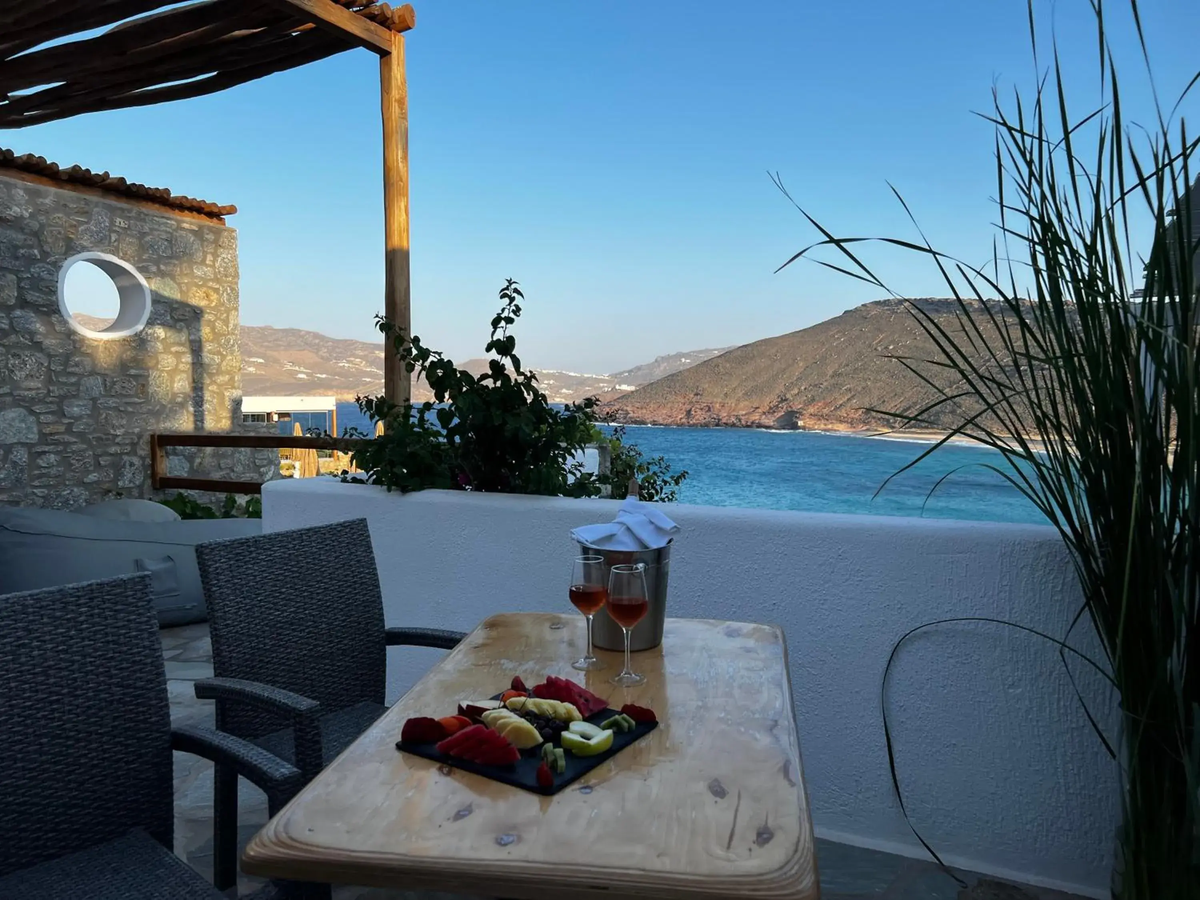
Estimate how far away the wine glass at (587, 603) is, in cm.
144.0
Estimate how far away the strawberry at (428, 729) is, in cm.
114.6
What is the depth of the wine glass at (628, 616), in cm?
137.1
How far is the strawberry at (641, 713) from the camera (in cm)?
122.5
